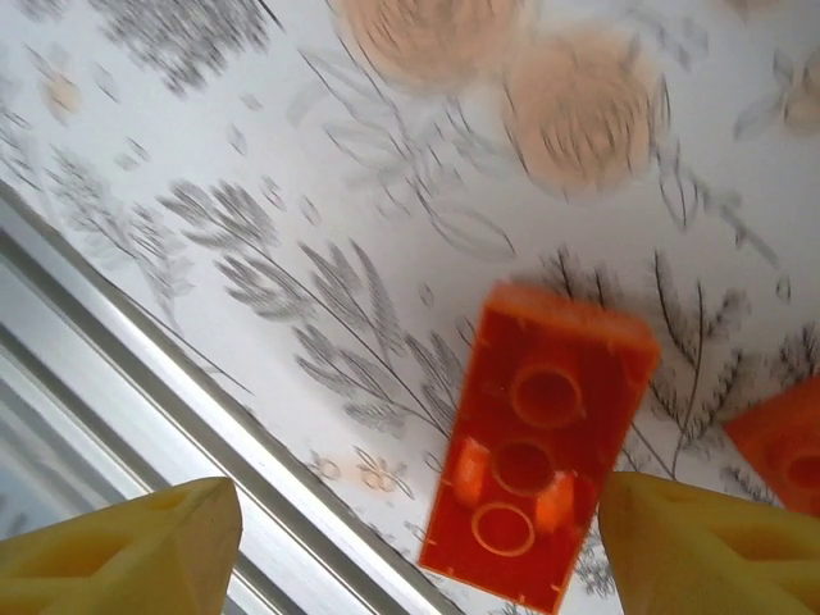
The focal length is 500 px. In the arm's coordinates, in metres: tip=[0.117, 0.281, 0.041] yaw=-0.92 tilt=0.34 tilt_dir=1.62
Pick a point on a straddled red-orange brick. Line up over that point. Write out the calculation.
Straddled red-orange brick: at (537, 449)
Where the gripper would land: (437, 458)
Offset right in the image ≈ 0.021 m
Offset up in the image ≈ 0.006 m
Image right, in the arm's axes = (cos(yaw), sin(yaw)) = (cos(-0.92), sin(-0.92)) = (0.606, -0.796)
Image up, in the arm's axes = (-sin(yaw), cos(yaw)) = (0.796, 0.606)
Move = offset right × image right + offset up × image up = 0.021 × (0.606, -0.796) + 0.006 × (0.796, 0.606) = (0.018, -0.013) m
Target = tip + move = (0.117, 0.281) + (0.018, -0.013) = (0.135, 0.268) m
Length of the move = √(0.018² + (-0.013)²) = 0.022 m
Lined up to begin with (within 0.02 m)? 0.022 ≥ 0.02, so no
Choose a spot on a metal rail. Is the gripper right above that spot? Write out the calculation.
Metal rail: at (128, 370)
Where the gripper would land: (437, 458)
Offset right in the image ≈ -0.100 m
Offset up in the image ≈ 0.003 m
Image right, in the arm's axes = (cos(yaw), sin(yaw)) = (cos(-0.92), sin(-0.92)) = (0.606, -0.796)
Image up, in the arm's axes = (-sin(yaw), cos(yaw)) = (0.796, 0.606)
Move = offset right × image right + offset up × image up = -0.100 × (0.606, -0.796) + 0.003 × (0.796, 0.606) = (-0.058, 0.081) m
Target = tip + move = (0.117, 0.281) + (-0.058, 0.081) = (0.059, 0.362) m
Length of the move = √((-0.058)² + 0.081²) = 0.100 m
Lined up (within 0.02 m)? 0.100 ≥ 0.02, so no
